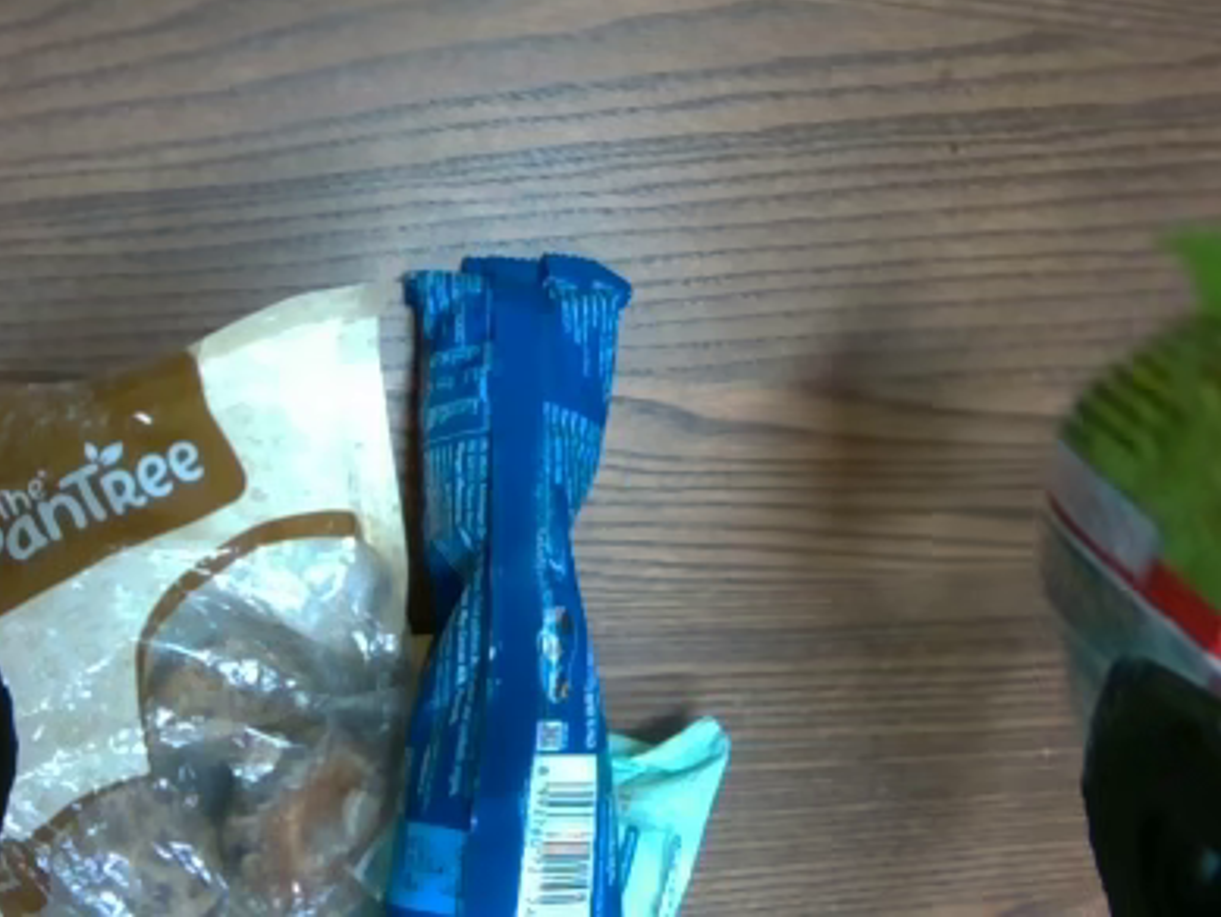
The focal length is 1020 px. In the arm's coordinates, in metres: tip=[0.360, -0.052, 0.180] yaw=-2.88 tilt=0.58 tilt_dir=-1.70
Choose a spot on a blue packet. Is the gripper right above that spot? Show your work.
Blue packet: pixel (506, 827)
Spot straight below the gripper: (368, 541)
Gap right in the picture ≈ 0.026 m
Gap up in the picture ≈ -0.056 m
Picture right, in the arm's axes = (cos(yaw), sin(yaw)) = (cos(-2.88), sin(-2.88)) = (-0.966, -0.259)
Picture up, in the arm's axes = (-sin(yaw), cos(yaw)) = (0.259, -0.966)
Move = gap right × picture right + gap up × picture up = 0.026 × (-0.966, -0.259) + (-0.056) × (0.259, -0.966) = (-0.040, 0.047) m
Target = tip + move = (0.360, -0.052) + (-0.040, 0.047) = (0.320, -0.005) m
Distance to move = √((-0.040)² + 0.047²) = 0.062 m
Lined up (within 0.02 m)? 0.062 ≥ 0.02, so no
